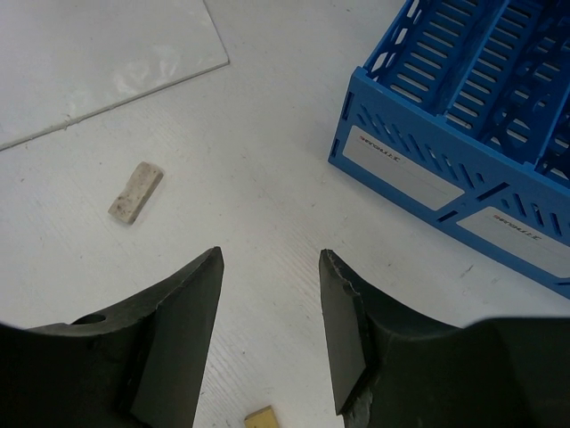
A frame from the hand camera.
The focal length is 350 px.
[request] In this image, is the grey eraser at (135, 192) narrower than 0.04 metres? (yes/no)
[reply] Yes.
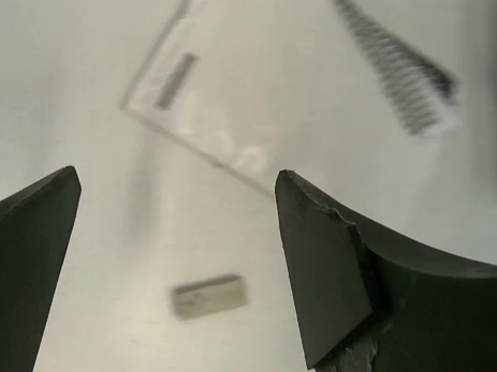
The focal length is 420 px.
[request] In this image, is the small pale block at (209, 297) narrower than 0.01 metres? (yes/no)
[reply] No.
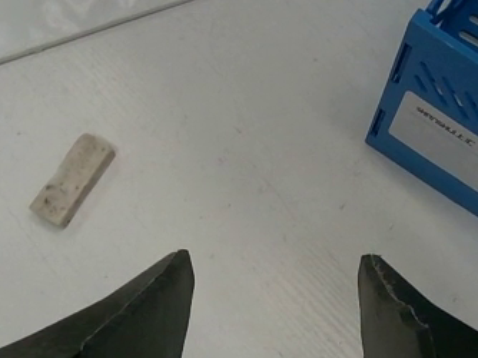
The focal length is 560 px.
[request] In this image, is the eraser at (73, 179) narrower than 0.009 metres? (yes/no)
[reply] No.
